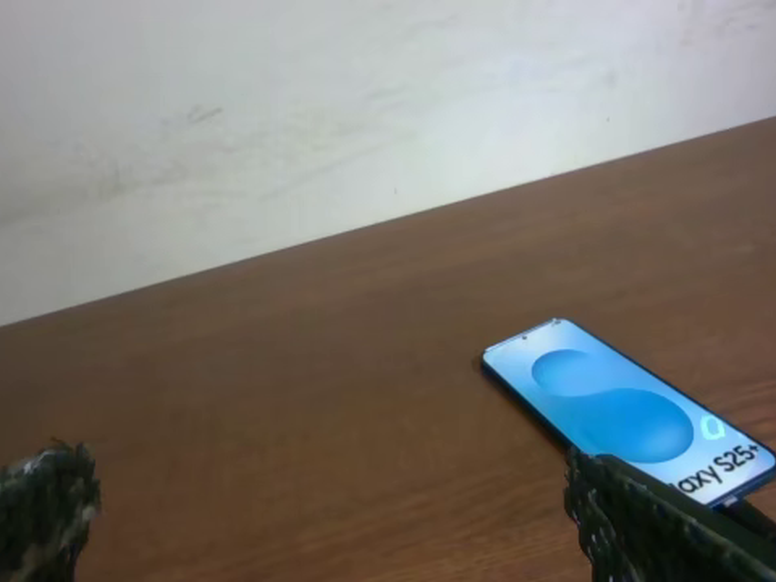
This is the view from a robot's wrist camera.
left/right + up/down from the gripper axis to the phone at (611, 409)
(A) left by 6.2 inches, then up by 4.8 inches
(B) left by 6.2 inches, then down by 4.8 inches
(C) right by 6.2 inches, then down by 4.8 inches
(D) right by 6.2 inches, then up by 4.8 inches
(C)
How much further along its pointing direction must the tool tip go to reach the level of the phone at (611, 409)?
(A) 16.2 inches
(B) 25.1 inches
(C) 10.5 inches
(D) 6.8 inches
(D)
